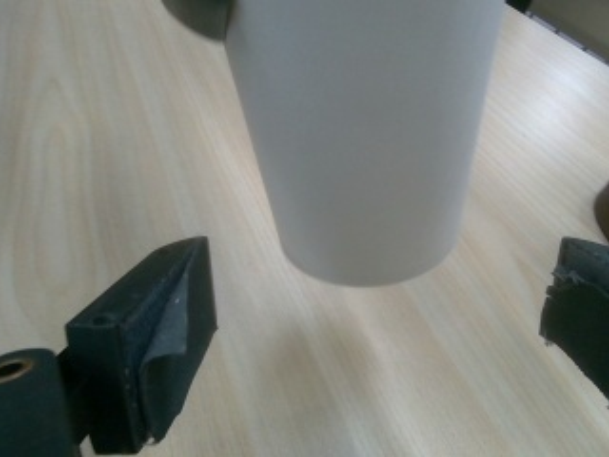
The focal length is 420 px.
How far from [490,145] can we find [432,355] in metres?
0.174

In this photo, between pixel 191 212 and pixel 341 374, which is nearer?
pixel 341 374

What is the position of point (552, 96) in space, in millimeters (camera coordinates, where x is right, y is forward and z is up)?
(222, 349, 118)

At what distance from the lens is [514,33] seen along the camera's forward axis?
1.467 ft

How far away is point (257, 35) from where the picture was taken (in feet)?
0.259

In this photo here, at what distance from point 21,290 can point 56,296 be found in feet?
0.039

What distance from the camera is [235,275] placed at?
0.173 meters

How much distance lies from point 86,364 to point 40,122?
7.81 inches

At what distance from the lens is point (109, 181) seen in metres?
0.199

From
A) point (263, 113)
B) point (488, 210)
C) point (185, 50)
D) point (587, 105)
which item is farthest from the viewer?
point (587, 105)

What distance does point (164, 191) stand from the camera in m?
0.200

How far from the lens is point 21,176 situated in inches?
7.62

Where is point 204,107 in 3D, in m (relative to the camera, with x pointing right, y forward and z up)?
(-0.058, 0.251, 0.072)

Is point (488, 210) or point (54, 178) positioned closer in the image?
point (54, 178)

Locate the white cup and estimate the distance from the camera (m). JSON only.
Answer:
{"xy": [364, 134], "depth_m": 0.084}

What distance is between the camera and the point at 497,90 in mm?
336

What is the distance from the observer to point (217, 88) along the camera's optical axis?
26.8cm
